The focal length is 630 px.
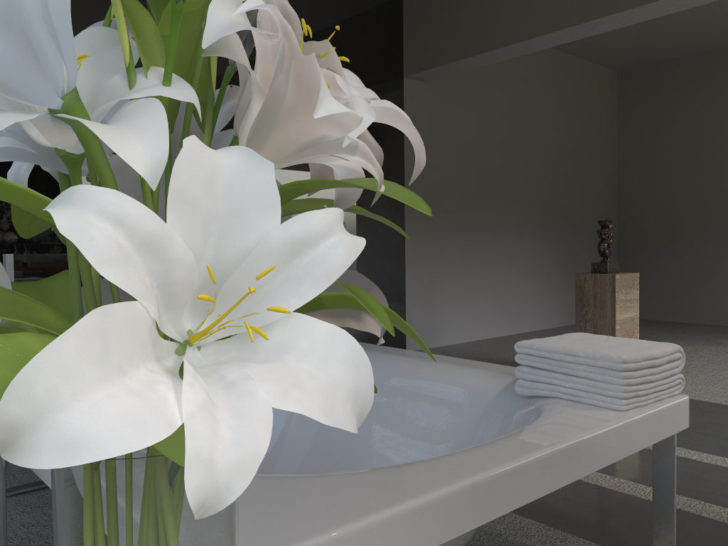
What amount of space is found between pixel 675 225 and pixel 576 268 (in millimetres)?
1252

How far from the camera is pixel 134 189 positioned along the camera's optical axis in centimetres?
59

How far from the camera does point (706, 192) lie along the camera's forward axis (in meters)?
6.94

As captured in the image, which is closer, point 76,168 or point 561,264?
point 76,168

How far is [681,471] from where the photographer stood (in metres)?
2.46

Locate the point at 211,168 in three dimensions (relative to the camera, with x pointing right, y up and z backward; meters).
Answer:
(-0.09, 0.06, -0.37)

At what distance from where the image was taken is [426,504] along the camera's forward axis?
37.7 inches

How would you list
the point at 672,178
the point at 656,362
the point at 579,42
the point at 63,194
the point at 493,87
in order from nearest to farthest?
the point at 63,194 < the point at 656,362 < the point at 493,87 < the point at 579,42 < the point at 672,178

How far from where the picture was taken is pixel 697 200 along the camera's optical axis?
7023 millimetres

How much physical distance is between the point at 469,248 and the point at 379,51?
6.41 feet

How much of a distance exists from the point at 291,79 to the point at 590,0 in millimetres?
4209

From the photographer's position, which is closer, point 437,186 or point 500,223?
point 437,186

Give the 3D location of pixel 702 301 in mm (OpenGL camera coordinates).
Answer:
(3759, -390, -7011)

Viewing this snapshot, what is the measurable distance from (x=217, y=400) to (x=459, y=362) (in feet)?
5.93

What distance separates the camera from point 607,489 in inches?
90.0

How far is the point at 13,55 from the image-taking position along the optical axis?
0.33m

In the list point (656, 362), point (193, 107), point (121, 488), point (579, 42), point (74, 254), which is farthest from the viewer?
point (579, 42)

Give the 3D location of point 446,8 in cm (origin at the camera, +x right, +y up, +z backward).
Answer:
(64, 201, -491)

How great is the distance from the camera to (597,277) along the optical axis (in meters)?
4.18

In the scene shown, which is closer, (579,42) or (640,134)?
(579,42)

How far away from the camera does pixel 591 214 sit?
24.0 feet

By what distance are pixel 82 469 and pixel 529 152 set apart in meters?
6.47

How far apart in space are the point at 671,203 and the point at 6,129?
7.77 meters
